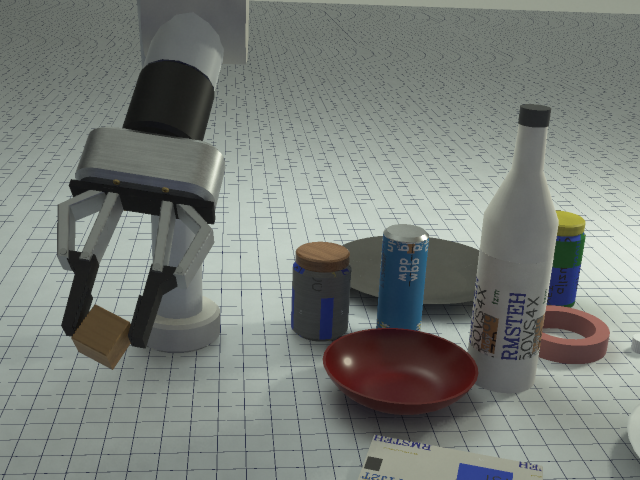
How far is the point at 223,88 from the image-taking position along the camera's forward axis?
2.44 meters

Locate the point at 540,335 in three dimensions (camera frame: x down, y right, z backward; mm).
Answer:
(102, 235, -898)

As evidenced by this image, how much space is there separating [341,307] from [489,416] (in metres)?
0.22

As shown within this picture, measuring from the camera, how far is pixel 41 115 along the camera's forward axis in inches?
79.68

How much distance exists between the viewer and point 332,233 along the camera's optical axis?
4.404 ft

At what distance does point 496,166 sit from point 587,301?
0.67m

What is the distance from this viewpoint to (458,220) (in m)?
1.43

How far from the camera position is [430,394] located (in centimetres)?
88.5

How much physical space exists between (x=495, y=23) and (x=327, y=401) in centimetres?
392.3

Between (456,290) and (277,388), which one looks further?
(456,290)

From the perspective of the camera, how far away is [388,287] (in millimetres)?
977

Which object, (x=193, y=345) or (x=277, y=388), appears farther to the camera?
(x=193, y=345)

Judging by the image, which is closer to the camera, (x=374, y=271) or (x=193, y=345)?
(x=193, y=345)

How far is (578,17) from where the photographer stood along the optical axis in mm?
4970

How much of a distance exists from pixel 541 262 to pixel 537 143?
4.75 inches

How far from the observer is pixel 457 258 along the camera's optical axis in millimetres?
1232

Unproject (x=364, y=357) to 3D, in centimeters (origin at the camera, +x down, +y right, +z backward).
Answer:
(13.0, 4.9, -93.4)

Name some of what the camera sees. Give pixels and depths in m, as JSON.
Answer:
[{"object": "bottle", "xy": [515, 265], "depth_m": 0.851}, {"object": "jar", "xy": [320, 291], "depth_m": 0.966}]
